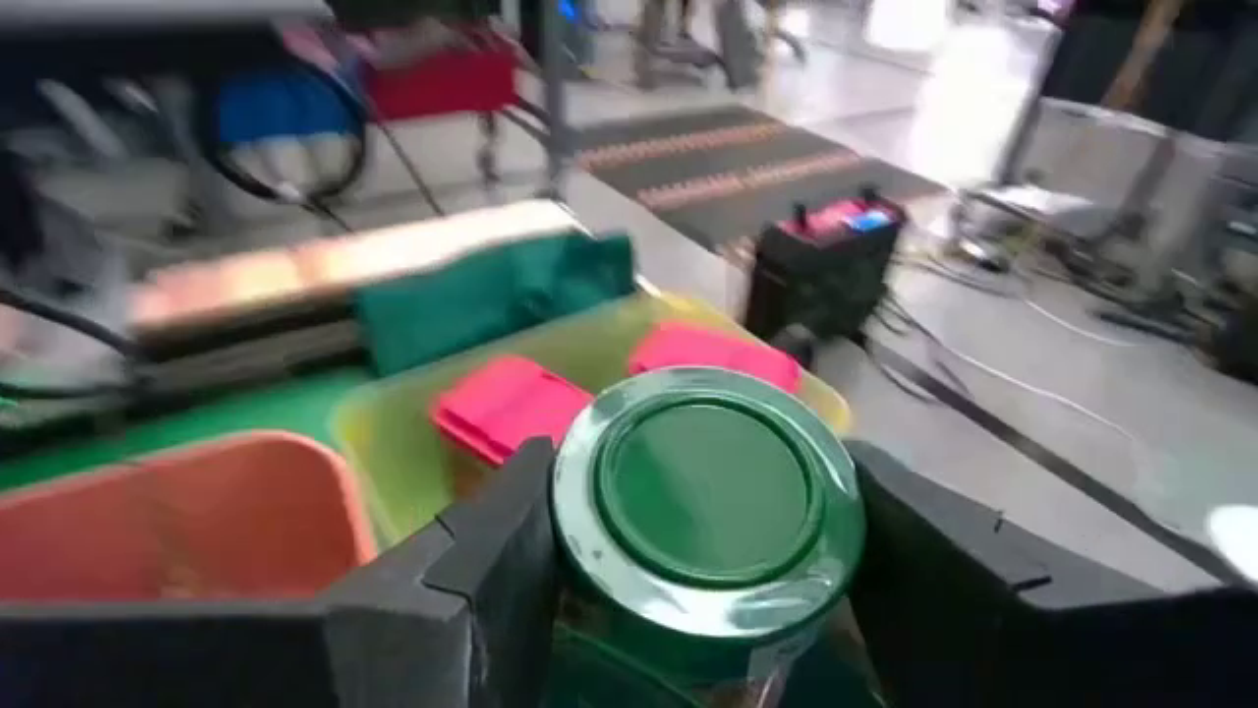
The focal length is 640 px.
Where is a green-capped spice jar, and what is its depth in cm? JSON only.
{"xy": [710, 514], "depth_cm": 8.8}
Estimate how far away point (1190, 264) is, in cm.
215.7
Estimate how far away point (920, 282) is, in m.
2.25
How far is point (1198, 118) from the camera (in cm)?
216.4
